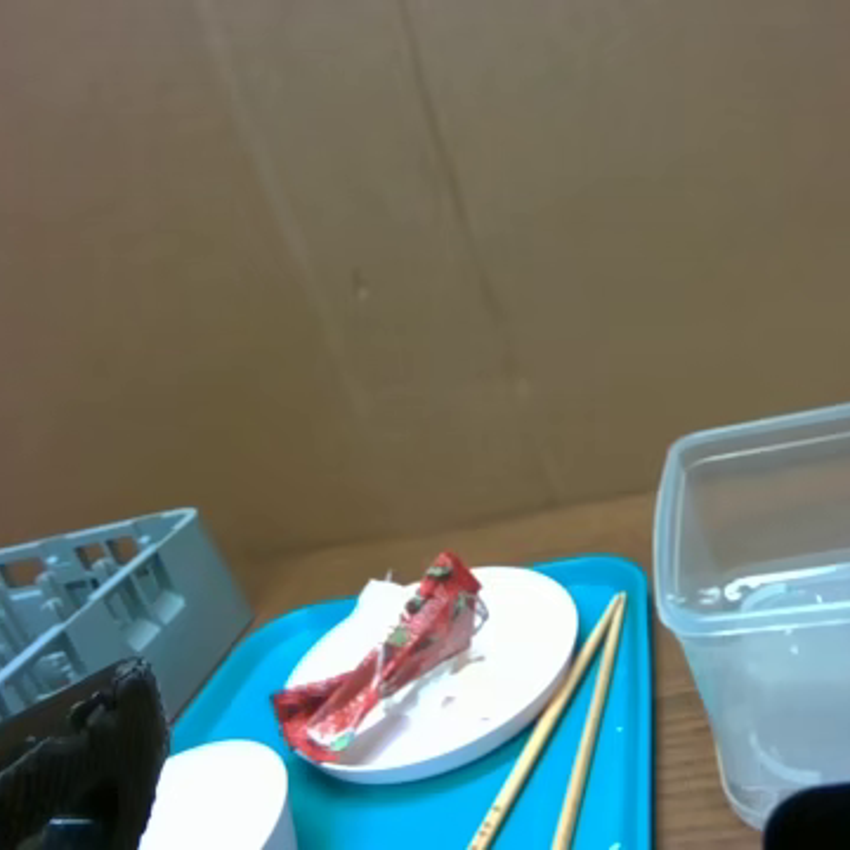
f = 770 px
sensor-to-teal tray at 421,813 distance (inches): 14.6
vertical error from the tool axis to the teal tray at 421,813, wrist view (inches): 10.1 down
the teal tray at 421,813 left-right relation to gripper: left
